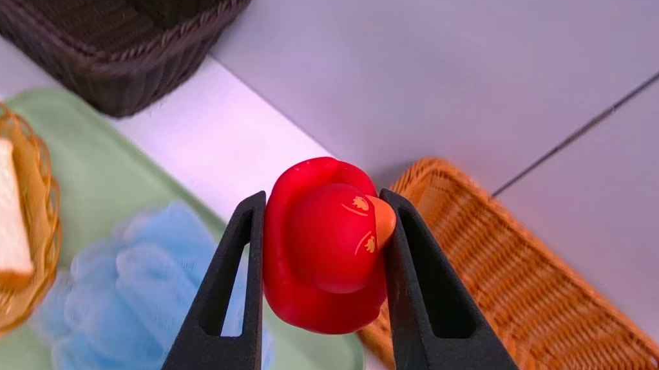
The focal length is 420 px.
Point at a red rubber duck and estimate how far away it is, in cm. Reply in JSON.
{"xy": [327, 224], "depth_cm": 10.0}
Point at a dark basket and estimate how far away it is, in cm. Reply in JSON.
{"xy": [95, 33], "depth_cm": 42.5}
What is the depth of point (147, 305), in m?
0.21
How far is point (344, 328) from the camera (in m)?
0.11
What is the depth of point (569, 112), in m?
0.31
